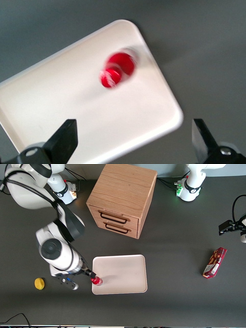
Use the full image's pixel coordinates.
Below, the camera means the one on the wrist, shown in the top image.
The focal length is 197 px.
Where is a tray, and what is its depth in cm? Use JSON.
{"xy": [46, 105], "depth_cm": 43.6}
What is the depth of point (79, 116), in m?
0.438
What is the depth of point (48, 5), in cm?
41.2
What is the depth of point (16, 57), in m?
0.423
